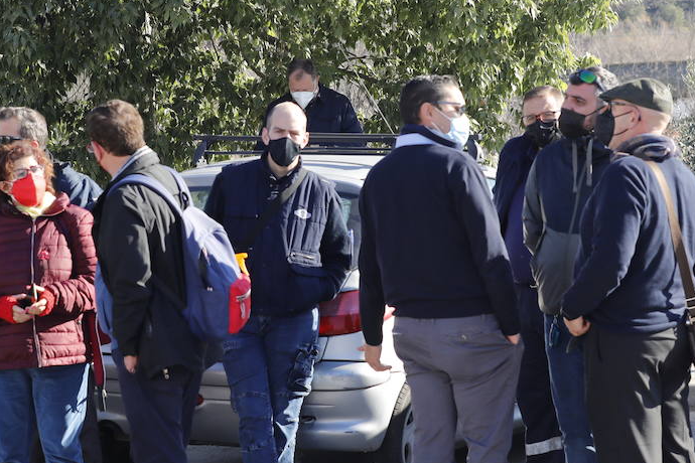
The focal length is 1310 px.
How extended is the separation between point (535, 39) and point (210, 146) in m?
4.55

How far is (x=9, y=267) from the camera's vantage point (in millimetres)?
5240

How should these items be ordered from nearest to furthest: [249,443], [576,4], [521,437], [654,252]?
[654,252] → [249,443] → [521,437] → [576,4]

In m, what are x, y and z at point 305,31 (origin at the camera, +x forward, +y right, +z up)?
(11.82, -0.38, 1.81)

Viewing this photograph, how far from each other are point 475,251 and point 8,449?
212 centimetres

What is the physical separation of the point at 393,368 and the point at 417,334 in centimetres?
120

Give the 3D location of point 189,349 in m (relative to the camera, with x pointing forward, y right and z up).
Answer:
(5.03, -0.60, -0.45)

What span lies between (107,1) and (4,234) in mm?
5578

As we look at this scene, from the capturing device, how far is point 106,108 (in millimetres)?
5119

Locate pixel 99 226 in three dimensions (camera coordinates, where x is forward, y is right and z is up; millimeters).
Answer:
(4956, -939, 17)

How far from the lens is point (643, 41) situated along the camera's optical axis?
6164 centimetres

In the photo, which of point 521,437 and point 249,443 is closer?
point 249,443

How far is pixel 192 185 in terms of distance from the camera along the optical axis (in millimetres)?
6669

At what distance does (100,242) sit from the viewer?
494 cm

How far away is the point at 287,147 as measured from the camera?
19.0ft

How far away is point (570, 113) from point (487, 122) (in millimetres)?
6630

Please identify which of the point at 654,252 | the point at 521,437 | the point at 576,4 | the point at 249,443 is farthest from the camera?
the point at 576,4

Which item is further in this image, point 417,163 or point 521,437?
point 521,437

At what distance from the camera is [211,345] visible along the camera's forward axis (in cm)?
514

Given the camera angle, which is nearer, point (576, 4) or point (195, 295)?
point (195, 295)

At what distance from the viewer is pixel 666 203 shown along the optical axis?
4718 mm

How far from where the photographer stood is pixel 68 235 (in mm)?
5392

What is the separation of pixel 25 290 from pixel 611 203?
7.61 feet
